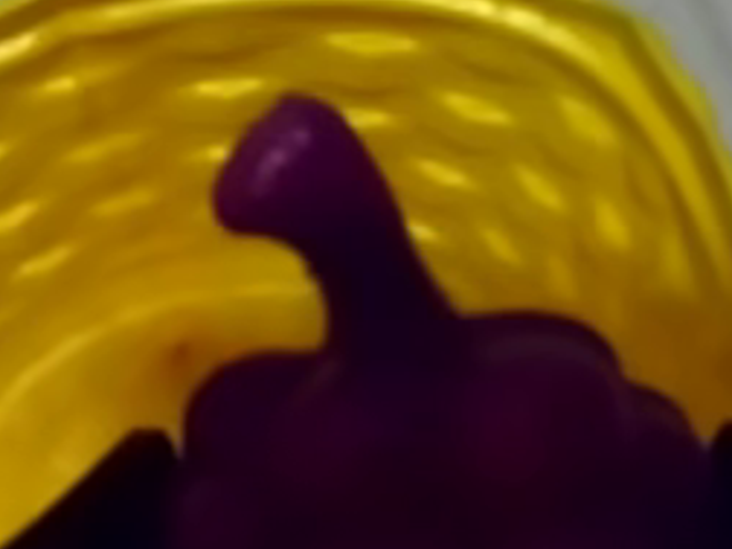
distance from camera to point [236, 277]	252 mm
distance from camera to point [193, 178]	222 mm
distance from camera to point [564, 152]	192 mm
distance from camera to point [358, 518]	101 mm
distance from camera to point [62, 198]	213 mm
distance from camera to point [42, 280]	236 mm
